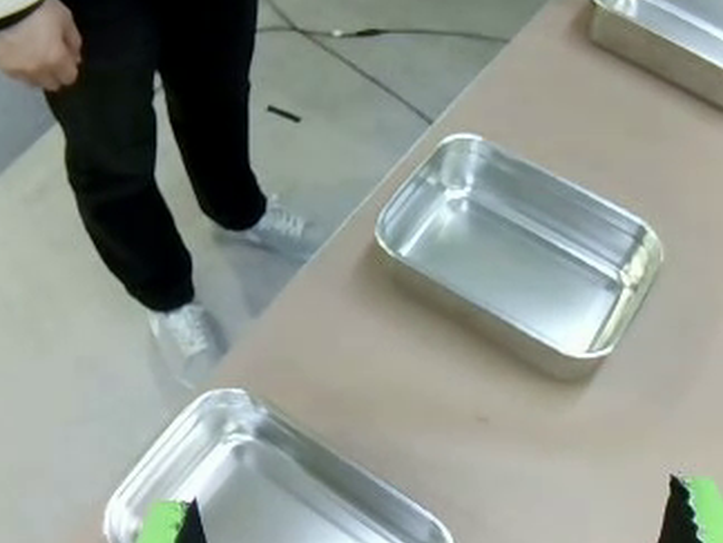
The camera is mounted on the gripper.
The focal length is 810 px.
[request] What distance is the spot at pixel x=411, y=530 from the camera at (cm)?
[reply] 45.7
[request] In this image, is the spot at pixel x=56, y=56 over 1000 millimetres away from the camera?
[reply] No
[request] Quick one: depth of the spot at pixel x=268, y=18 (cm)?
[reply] 208.8
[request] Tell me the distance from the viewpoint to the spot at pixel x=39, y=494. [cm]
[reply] 142.5
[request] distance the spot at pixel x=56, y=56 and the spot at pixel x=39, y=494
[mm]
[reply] 973
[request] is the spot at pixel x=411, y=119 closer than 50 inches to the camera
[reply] No
